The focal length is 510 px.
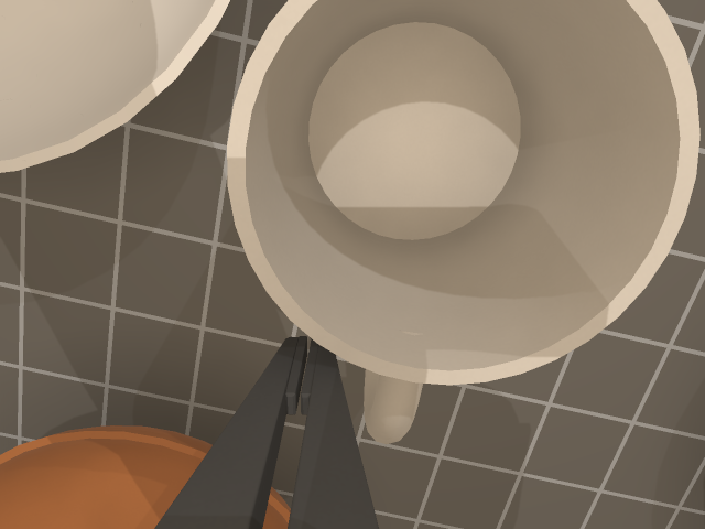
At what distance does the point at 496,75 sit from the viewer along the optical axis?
0.16m

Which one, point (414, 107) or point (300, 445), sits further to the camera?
point (300, 445)

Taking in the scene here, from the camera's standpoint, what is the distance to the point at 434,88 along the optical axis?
0.527 feet

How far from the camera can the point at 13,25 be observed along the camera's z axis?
0.514ft

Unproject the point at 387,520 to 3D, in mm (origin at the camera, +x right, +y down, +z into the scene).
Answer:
(15, 112, 221)

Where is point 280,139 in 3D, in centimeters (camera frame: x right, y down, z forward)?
(-1.6, -2.8, 11.3)

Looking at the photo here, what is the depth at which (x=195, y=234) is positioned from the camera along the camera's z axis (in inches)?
7.20

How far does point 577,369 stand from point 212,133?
16.0 cm

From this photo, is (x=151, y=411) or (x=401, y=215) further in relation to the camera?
(x=151, y=411)

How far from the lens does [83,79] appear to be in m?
0.15

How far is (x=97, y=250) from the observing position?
186mm

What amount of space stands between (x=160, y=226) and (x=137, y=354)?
0.05 m

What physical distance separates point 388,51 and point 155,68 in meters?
0.07

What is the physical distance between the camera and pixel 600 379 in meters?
0.20

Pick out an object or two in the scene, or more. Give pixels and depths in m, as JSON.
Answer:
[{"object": "mug", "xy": [459, 180], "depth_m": 0.169}]

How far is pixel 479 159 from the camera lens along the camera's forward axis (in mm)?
167

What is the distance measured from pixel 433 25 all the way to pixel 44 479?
0.22 meters

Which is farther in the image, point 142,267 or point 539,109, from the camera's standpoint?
point 142,267
